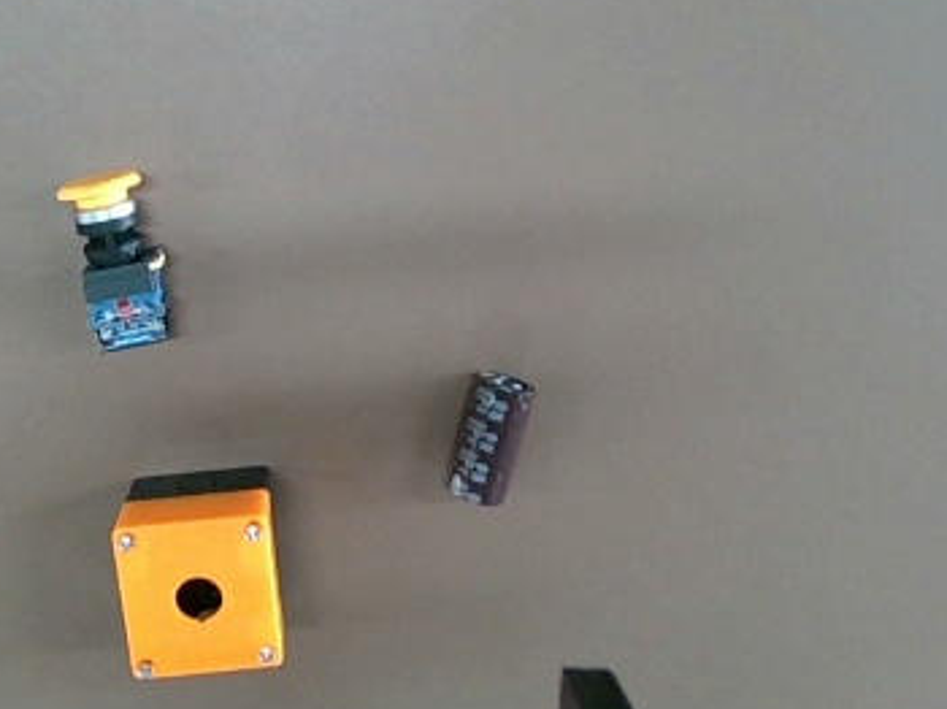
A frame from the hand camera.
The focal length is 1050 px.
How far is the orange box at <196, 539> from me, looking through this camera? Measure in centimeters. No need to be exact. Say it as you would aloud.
Forty-eight centimetres.
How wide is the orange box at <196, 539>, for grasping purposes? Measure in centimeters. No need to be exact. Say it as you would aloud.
Seven centimetres.
